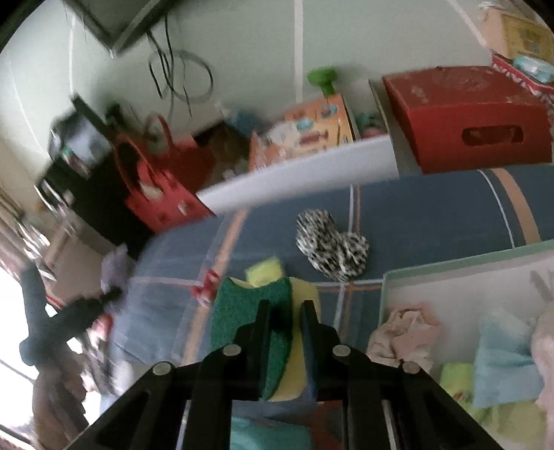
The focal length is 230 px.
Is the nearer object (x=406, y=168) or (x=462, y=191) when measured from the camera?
(x=462, y=191)

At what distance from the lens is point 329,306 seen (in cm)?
22.5

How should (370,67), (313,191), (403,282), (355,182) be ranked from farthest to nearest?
1. (370,67)
2. (313,191)
3. (355,182)
4. (403,282)

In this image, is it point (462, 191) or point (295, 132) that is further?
point (295, 132)

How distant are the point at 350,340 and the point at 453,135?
1.175 ft

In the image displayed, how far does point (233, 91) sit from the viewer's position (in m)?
0.580

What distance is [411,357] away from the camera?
4.79 inches

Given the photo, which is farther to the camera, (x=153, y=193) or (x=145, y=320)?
(x=153, y=193)

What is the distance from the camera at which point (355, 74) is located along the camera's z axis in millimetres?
472

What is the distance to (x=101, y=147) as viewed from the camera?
0.636 meters

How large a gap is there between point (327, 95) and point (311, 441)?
646 mm

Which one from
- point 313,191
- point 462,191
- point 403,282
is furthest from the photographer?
point 313,191

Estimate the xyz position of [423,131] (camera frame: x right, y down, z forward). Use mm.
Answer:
(238, -161, 299)

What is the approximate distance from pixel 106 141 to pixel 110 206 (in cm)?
25.5

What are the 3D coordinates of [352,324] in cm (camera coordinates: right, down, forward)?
(7.4, 9.7, 20.0)

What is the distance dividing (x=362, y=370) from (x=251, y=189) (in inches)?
15.85

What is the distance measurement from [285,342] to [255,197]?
0.364m

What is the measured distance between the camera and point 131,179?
0.560 m

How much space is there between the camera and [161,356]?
299mm

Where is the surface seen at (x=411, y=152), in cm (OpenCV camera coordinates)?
(26.8, -15.3, 38.9)

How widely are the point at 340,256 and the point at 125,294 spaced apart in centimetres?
28.8

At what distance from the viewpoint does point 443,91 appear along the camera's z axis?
28.7 centimetres

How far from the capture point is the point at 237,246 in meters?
0.366
